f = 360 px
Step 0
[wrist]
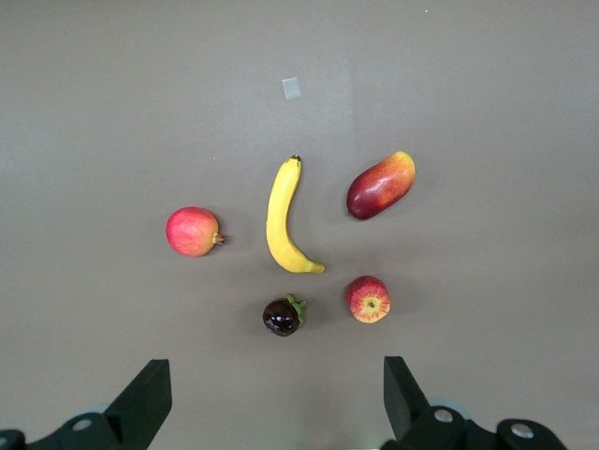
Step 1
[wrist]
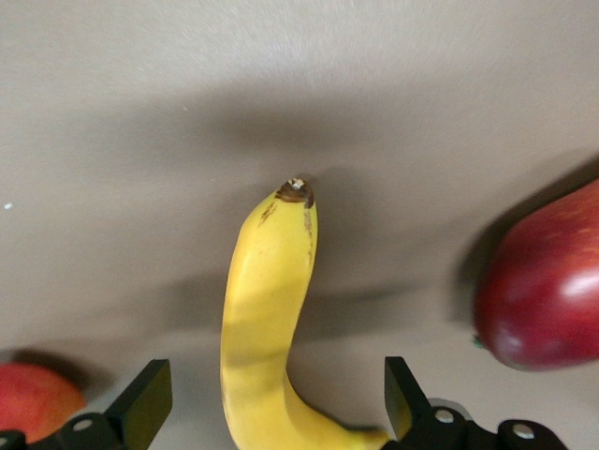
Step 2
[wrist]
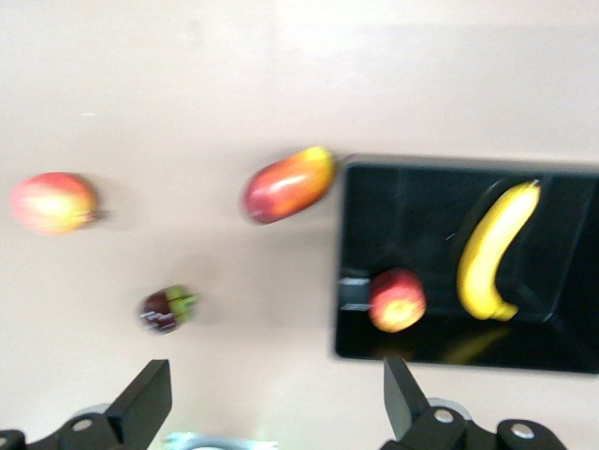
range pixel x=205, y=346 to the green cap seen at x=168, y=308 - 11 centimetres
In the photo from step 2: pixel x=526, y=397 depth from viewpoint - 56 centimetres
